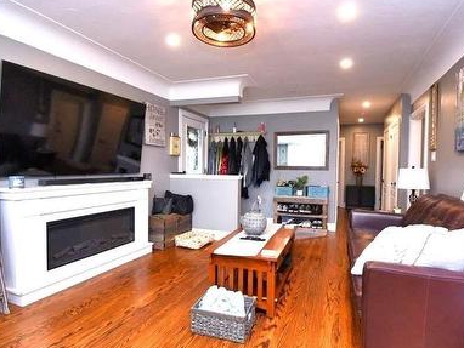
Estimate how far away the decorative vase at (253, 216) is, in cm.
235.0
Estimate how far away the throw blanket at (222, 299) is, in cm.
170.5
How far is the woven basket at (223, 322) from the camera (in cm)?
162.0
